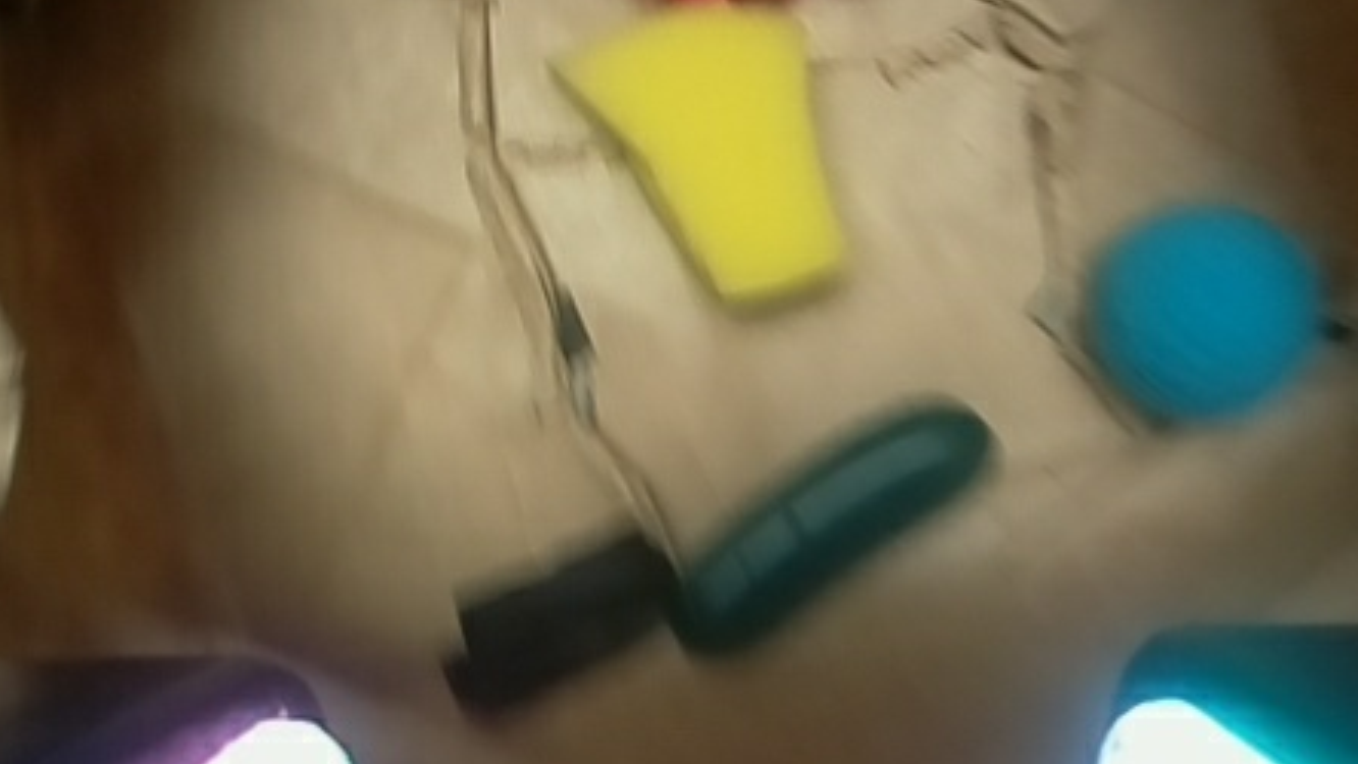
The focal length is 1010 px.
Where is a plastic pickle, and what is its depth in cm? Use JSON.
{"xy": [830, 524], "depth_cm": 20.5}
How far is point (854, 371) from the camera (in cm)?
21.7
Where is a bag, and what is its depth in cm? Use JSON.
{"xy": [227, 319], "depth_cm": 21.3}
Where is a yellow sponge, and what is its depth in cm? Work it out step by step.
Position in the image: (717, 154)
Opposite edges: (651, 13), (838, 274)
Span in the image = √((838 - 651)² + (274 - 13)²) = 321 px
Actual span ≈ 5.9 cm
Distance from the camera = focal length × actual span / span in the image = 1010 × 5.9 / 321 = 18.6 cm
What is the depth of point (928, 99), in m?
0.21
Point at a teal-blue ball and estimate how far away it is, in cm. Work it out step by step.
Position in the image: (1203, 313)
Opposite edges: (1084, 314), (1325, 314)
Span in the image = 1325 - 1084 = 241 px
Actual span ≈ 4.2 cm
Distance from the camera = focal length × actual span / span in the image = 1010 × 4.2 / 241 = 17.6 cm
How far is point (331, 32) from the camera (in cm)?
20.8
